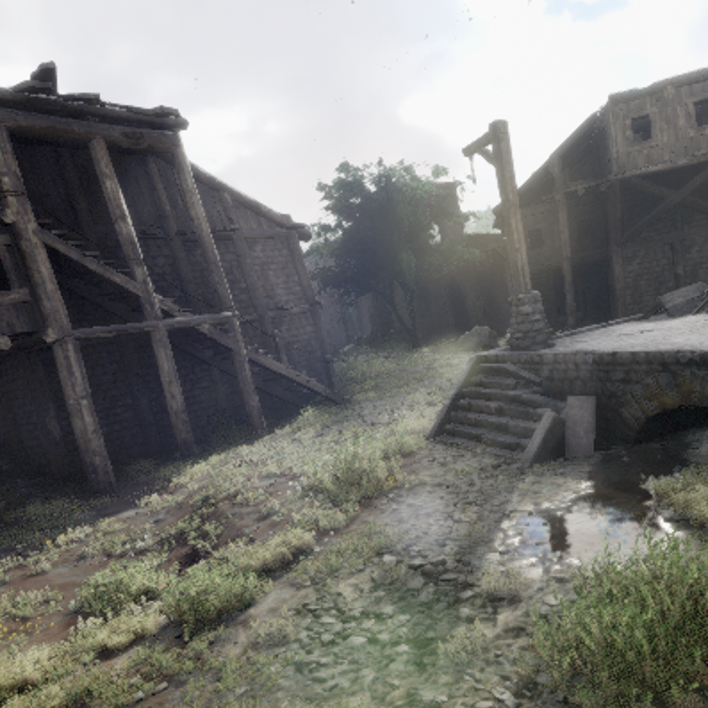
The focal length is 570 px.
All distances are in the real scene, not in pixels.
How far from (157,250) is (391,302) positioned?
1716 cm

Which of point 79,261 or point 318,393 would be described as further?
point 318,393

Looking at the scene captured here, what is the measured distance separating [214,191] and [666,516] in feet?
62.0

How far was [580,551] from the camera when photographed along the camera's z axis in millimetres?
5731

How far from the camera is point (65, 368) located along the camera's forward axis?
1506 centimetres

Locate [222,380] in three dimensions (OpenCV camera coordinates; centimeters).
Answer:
(-430, 105, 2025)

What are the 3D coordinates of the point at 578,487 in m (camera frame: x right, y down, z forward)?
(3.23, 1.92, 7.62)

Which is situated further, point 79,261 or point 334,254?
point 334,254

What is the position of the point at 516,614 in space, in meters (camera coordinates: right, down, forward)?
(1.50, 2.42, 4.86)

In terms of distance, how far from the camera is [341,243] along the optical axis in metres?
34.1

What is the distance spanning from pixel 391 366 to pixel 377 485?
1484 centimetres

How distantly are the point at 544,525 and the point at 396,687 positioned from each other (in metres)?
3.19

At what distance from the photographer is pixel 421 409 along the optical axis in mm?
16667

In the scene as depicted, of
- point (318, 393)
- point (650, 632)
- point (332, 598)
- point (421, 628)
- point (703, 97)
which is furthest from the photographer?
point (703, 97)

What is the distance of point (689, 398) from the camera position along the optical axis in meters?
7.61

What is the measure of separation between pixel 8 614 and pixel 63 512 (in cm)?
467

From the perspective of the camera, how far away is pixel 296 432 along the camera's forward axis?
673 inches

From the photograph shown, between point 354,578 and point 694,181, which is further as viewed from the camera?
point 694,181

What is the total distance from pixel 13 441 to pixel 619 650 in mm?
18885

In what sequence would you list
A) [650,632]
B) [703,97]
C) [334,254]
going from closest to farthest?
[650,632]
[703,97]
[334,254]

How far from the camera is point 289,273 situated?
75.4ft

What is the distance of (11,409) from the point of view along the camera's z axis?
18.3 metres

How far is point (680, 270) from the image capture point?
24139 millimetres
